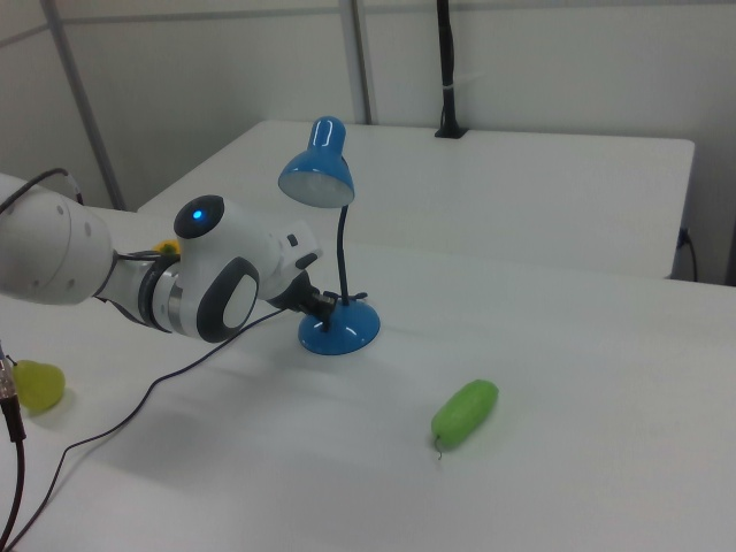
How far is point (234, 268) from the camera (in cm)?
86.5
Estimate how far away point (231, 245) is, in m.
0.863
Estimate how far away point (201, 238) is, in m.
0.839
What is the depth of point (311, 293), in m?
1.038
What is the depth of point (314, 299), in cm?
104.4
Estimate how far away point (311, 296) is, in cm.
103.8
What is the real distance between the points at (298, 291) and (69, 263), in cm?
40.4
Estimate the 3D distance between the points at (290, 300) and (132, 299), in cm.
22.5
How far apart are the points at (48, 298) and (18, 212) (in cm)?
9.5
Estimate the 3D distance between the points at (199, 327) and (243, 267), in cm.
9.1
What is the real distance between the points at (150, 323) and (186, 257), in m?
0.119
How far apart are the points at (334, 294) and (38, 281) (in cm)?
48.6
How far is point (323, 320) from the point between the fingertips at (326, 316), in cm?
2.0
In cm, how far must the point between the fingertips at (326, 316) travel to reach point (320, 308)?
5.6
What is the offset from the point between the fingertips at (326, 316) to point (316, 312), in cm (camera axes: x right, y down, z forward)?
-1.1, -1.1, -5.7
